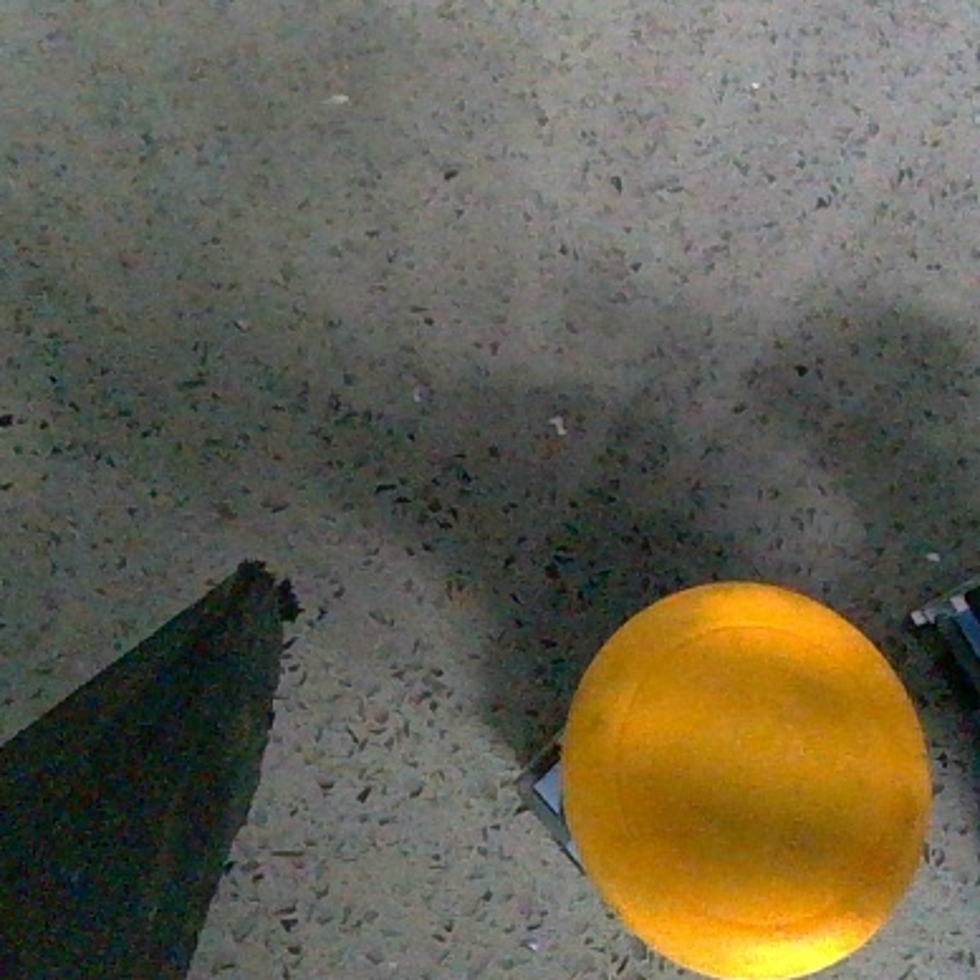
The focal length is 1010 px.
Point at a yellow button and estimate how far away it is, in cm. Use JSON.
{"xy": [743, 776], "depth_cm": 9.7}
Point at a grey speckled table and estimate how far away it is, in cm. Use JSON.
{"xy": [541, 99], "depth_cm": 22.0}
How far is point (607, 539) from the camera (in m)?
0.184
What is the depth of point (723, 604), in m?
0.106
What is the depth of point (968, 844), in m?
0.169
